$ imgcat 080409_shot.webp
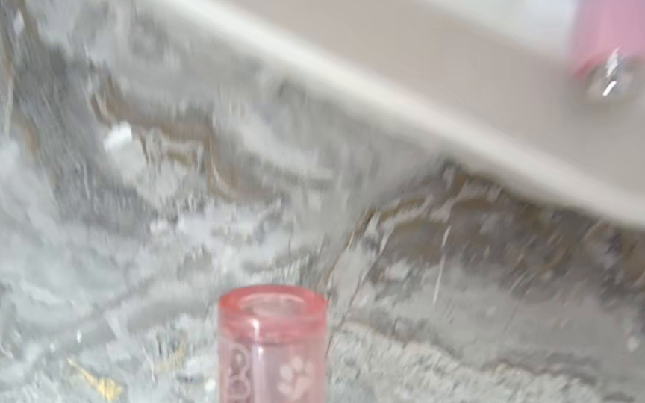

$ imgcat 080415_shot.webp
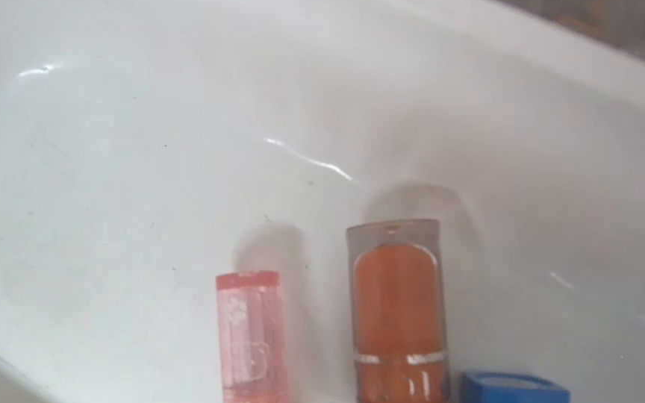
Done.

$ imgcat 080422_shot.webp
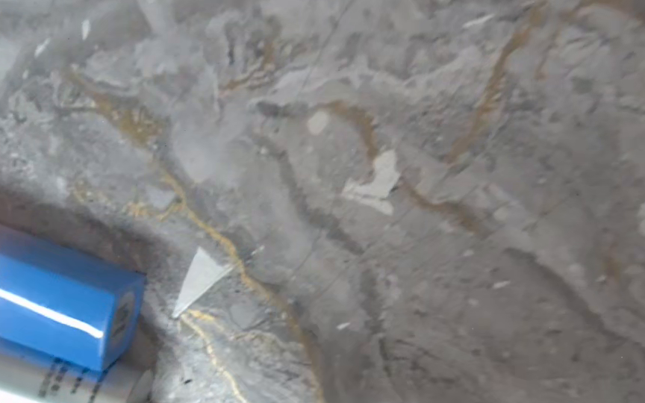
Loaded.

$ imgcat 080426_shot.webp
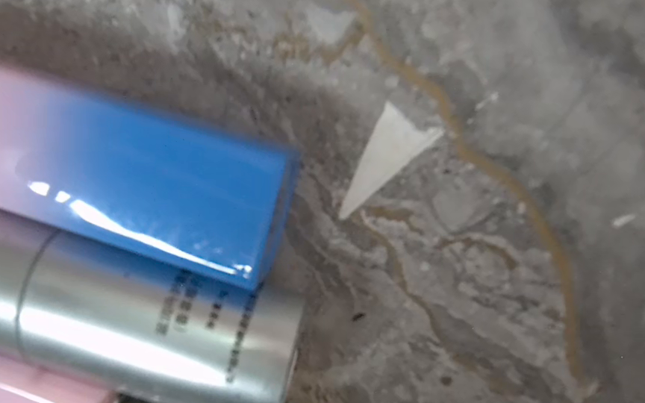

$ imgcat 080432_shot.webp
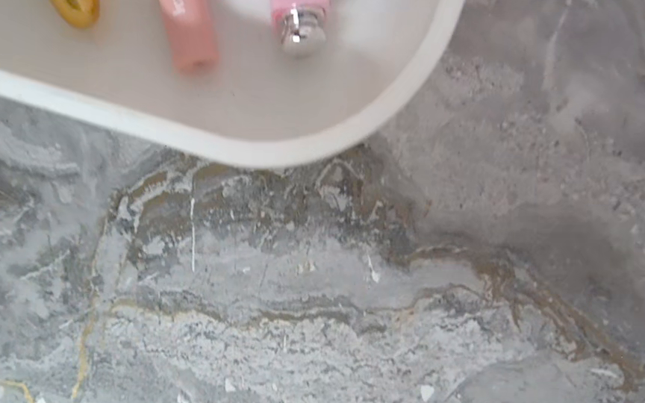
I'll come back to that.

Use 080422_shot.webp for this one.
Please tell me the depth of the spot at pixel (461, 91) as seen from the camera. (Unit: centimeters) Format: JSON {"result_cm": 12.0}
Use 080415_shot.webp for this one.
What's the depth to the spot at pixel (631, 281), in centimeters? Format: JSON {"result_cm": 13.4}
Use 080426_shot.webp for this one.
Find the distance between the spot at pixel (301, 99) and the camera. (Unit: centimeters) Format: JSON {"result_cm": 8.6}
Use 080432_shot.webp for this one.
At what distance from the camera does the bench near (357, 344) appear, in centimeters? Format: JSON {"result_cm": 19.4}
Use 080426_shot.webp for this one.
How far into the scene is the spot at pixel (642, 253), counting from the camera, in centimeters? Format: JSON {"result_cm": 8.5}
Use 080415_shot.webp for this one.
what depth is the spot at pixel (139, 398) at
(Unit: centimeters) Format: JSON {"result_cm": 13.4}
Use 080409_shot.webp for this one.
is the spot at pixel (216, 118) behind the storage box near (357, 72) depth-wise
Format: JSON {"result": true}
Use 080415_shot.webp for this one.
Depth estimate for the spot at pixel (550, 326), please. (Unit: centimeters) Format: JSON {"result_cm": 13.4}
